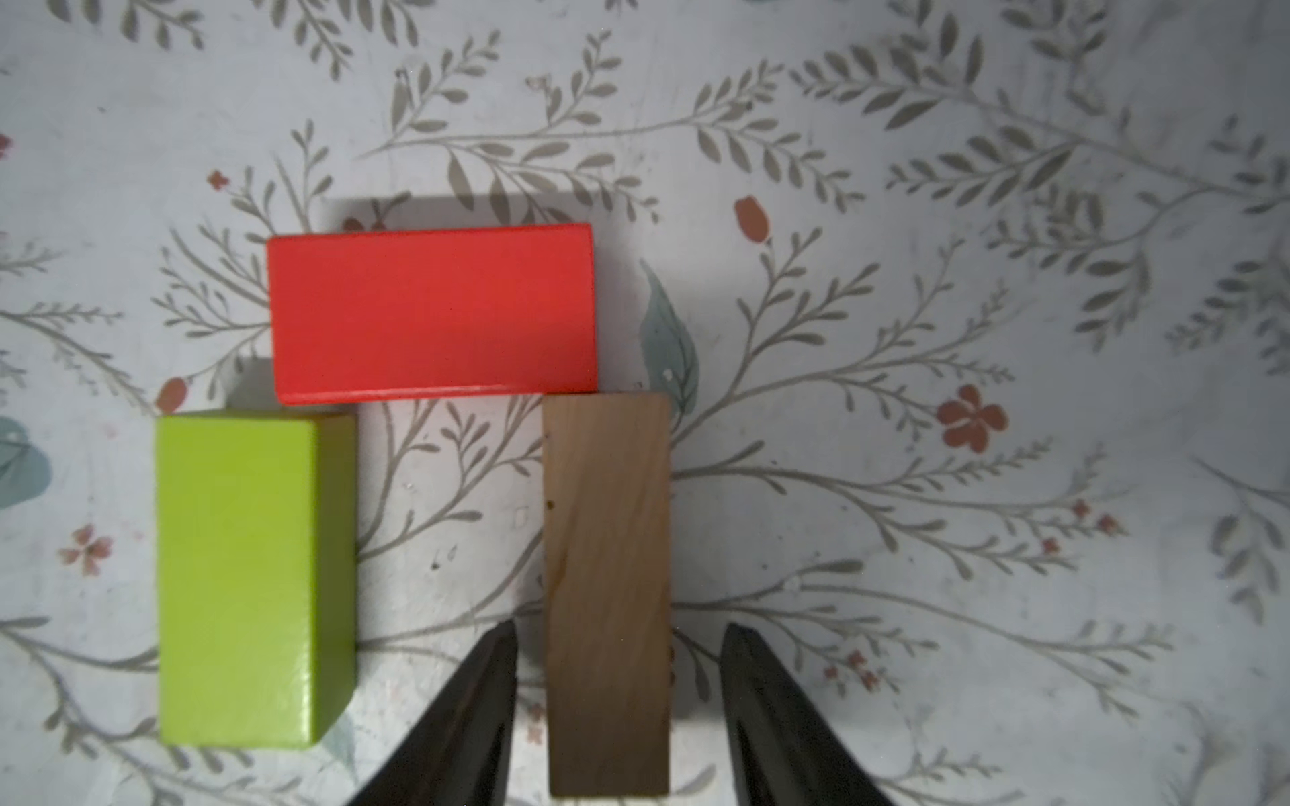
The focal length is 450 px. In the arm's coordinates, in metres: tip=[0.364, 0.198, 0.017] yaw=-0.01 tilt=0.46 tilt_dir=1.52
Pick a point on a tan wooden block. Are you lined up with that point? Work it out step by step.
Tan wooden block: pixel (608, 594)
Spot straight below the gripper: (629, 652)
Gap right in the picture ≈ -0.004 m
Gap up in the picture ≈ 0.015 m
Picture right, in the arm's axes = (cos(yaw), sin(yaw)) = (cos(-0.01), sin(-0.01)) = (1.000, -0.010)
Picture up, in the arm's axes = (-sin(yaw), cos(yaw)) = (0.010, 1.000)
Move = gap right * picture right + gap up * picture up = -0.004 * (1.000, -0.010) + 0.015 * (0.010, 1.000) = (-0.004, 0.015) m
New position = tip + move = (0.364, 0.198) + (-0.004, 0.015) = (0.360, 0.213) m
Distance to move = sqrt((-0.004)^2 + 0.015^2) = 0.016 m
Lined up (within 0.02 m)? 0.016 < 0.02, so yes
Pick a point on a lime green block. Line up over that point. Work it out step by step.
Lime green block: pixel (244, 579)
Spot straight below the gripper: (629, 652)
Gap right in the picture ≈ -0.073 m
Gap up in the picture ≈ 0.017 m
Picture right, in the arm's axes = (cos(yaw), sin(yaw)) = (cos(-0.01), sin(-0.01)) = (1.000, -0.010)
Picture up, in the arm's axes = (-sin(yaw), cos(yaw)) = (0.010, 1.000)
Move = gap right * picture right + gap up * picture up = -0.073 * (1.000, -0.010) + 0.017 * (0.010, 1.000) = (-0.073, 0.018) m
New position = tip + move = (0.364, 0.198) + (-0.073, 0.018) = (0.291, 0.216) m
Distance to move = sqrt((-0.073)^2 + 0.018^2) = 0.075 m
Already lined up (within 0.02 m)? 0.075 >= 0.02, so no
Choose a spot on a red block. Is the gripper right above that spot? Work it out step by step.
Red block: pixel (432, 314)
Spot straight below the gripper: (629, 652)
Gap right in the picture ≈ -0.037 m
Gap up in the picture ≈ 0.064 m
Picture right, in the arm's axes = (cos(yaw), sin(yaw)) = (cos(-0.01), sin(-0.01)) = (1.000, -0.010)
Picture up, in the arm's axes = (-sin(yaw), cos(yaw)) = (0.010, 1.000)
Move = gap right * picture right + gap up * picture up = -0.037 * (1.000, -0.010) + 0.064 * (0.010, 1.000) = (-0.036, 0.064) m
New position = tip + move = (0.364, 0.198) + (-0.036, 0.064) = (0.328, 0.262) m
Distance to move = sqrt((-0.036)^2 + 0.064^2) = 0.073 m
Lined up (within 0.02 m)? 0.073 >= 0.02, so no
